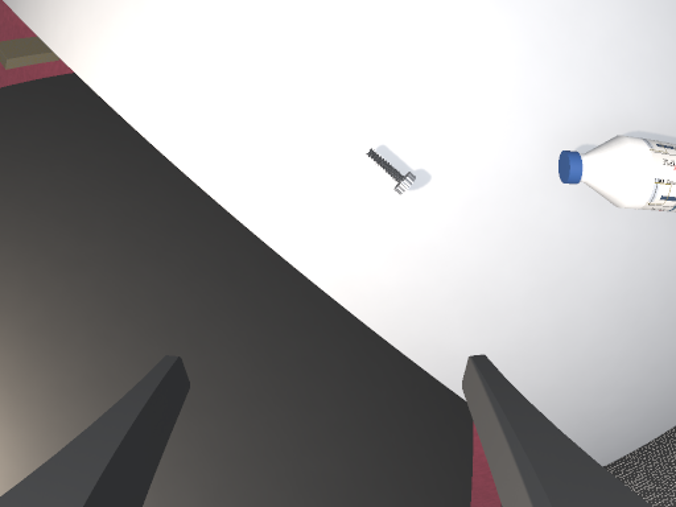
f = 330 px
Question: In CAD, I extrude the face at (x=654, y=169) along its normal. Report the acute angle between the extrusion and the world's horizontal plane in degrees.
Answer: 69°

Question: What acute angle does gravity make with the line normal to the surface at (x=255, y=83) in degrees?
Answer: 0°

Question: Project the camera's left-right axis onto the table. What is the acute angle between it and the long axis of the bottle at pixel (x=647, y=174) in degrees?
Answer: 7°

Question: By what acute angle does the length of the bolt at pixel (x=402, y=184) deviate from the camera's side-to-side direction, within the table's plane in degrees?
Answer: 38°

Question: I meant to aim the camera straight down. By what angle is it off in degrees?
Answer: 32°

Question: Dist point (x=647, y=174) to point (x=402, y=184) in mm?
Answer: 234 millimeters

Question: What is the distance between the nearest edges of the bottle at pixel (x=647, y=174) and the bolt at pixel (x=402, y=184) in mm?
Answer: 141 millimeters

